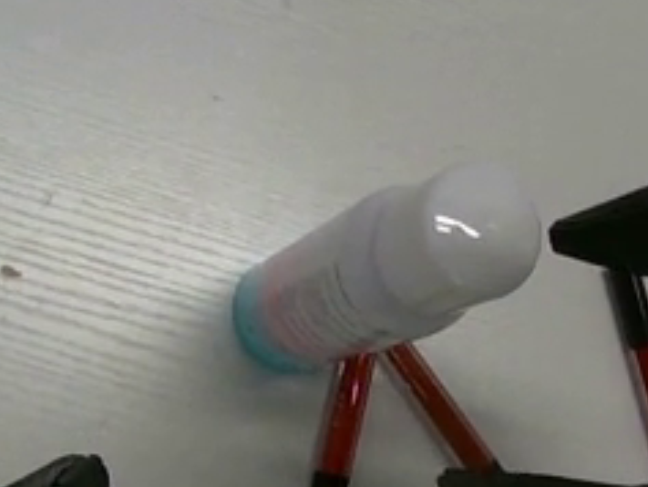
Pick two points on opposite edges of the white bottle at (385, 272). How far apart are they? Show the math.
Real size: about 4.1 cm
Endpoints: (353, 207), (419, 339)
Size in pixels = sqrt((419 - 353)^2 + (339 - 207)^2) = 148 px
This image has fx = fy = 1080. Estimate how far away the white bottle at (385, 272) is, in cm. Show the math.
Distance from the camera = focal length * real size / size in pixels = 1080 * 4.1 / 148 = 29.9 cm
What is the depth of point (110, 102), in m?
0.391
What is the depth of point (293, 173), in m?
0.419
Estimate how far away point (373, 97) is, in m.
0.437
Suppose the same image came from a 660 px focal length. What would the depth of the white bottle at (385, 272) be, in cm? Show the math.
Distance from the camera = focal length * real size / size in pixels = 660 * 4.1 / 148 = 18.3 cm
